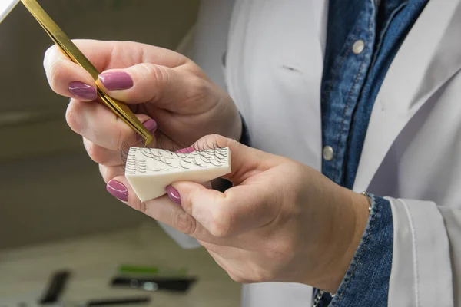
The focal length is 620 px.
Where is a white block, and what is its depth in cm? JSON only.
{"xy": [172, 169], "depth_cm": 34.0}
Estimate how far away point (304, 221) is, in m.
0.356
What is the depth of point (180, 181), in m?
0.340
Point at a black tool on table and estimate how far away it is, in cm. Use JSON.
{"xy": [155, 283], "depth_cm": 68.1}
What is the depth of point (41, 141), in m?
0.626
